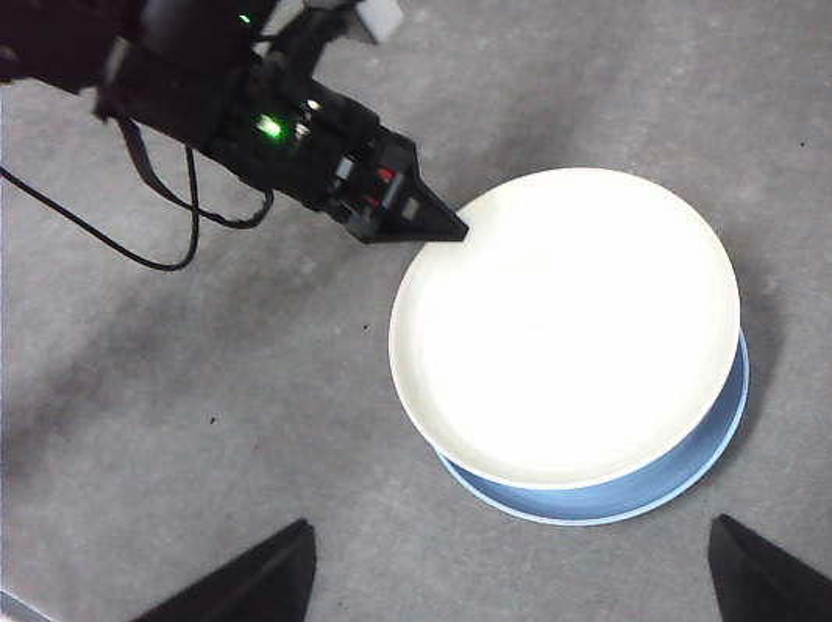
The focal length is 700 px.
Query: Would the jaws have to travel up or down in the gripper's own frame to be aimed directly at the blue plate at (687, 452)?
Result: down
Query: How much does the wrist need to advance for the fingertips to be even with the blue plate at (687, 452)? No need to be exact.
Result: 25 cm
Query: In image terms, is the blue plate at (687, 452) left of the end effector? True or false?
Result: false
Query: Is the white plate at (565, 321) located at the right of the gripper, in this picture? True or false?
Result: true
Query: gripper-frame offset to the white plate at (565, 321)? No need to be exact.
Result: 3 cm right, 5 cm down, 30 cm forward
